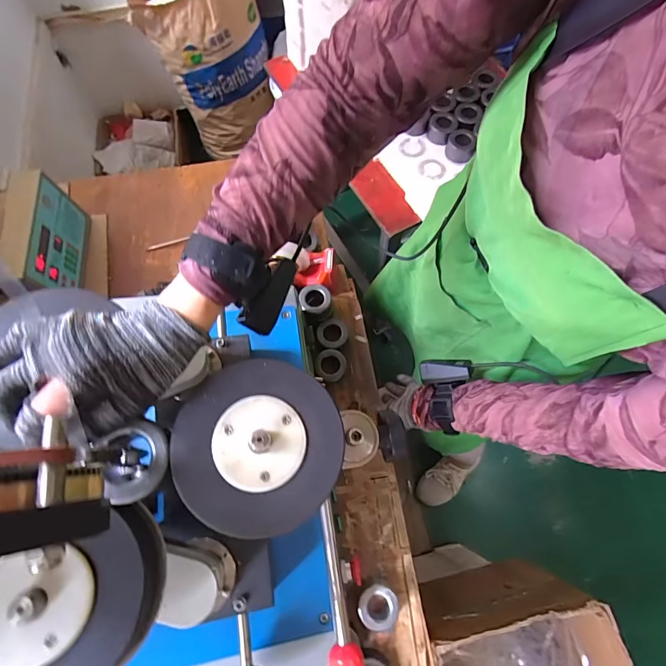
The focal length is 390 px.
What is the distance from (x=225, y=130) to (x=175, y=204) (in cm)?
76.3

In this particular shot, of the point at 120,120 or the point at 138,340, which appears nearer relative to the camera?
the point at 138,340

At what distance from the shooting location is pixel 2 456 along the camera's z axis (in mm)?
198

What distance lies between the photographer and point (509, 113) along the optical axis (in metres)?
0.263

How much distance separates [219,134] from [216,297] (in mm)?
1412

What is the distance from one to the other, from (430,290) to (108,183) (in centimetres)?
73.0

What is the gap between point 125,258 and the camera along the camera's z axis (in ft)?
2.695

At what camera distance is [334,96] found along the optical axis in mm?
281

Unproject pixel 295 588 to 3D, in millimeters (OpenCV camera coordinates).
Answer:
(-47, 319, 483)

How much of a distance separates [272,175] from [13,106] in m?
1.558

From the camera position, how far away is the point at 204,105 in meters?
1.357

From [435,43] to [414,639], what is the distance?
758 millimetres

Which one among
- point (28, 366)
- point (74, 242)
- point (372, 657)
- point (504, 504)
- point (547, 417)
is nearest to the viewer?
point (28, 366)

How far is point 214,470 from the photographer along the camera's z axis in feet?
0.958

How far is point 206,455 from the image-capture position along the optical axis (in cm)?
29.5

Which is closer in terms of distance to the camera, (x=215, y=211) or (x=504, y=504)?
(x=215, y=211)

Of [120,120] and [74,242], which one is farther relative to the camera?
[120,120]

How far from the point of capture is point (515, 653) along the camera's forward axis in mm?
773

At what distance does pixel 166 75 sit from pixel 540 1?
158.0 cm

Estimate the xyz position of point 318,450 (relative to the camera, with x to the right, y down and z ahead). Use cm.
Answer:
(-1.2, 9.3, 30.9)

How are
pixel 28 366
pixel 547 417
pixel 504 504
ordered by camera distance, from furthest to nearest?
pixel 504 504, pixel 547 417, pixel 28 366

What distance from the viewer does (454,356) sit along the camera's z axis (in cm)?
63.3

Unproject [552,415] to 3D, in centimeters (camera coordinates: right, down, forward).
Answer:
(23.7, 8.9, 42.0)
